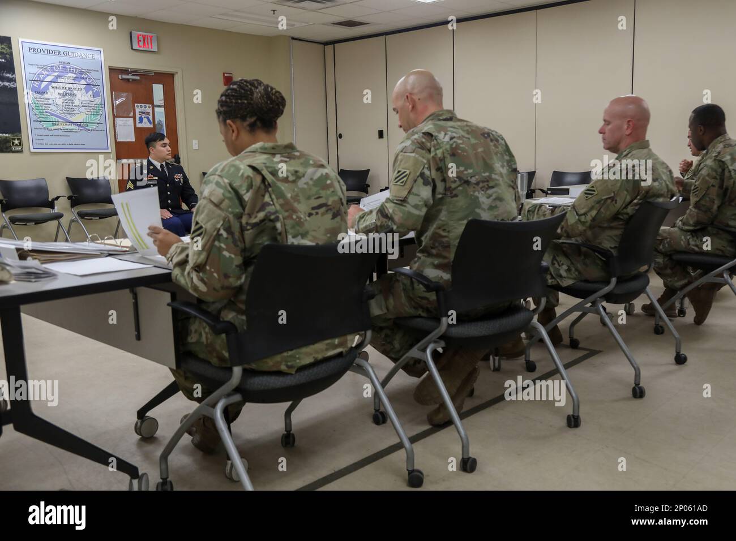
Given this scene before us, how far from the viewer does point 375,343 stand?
252 cm

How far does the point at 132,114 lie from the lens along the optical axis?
7.27 m

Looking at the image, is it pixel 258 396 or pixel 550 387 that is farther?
pixel 550 387

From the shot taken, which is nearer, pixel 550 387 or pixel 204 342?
pixel 204 342

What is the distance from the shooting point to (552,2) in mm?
6816

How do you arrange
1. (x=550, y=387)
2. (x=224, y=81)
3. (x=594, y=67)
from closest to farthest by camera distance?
(x=550, y=387), (x=594, y=67), (x=224, y=81)

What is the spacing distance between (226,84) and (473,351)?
692 cm

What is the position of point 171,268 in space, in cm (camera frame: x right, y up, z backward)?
(-56, 1, -179)

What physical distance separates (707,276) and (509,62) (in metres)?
4.51

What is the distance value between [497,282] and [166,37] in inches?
262

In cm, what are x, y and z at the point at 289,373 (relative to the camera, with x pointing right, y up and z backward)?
(-22, -28, -174)

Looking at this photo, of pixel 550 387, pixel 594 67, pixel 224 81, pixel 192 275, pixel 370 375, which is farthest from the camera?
pixel 224 81

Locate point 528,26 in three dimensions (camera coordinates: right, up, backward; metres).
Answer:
(1.81, 2.74, -7.06)

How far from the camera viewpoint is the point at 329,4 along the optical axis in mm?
6773

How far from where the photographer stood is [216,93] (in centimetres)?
806

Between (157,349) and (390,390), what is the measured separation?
121 cm

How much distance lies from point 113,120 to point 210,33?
1.76 metres

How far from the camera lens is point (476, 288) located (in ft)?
6.93

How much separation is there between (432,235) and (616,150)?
141 cm

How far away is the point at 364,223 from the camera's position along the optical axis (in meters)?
2.26

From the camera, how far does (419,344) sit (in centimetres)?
220

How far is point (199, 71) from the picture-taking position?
7.83 m
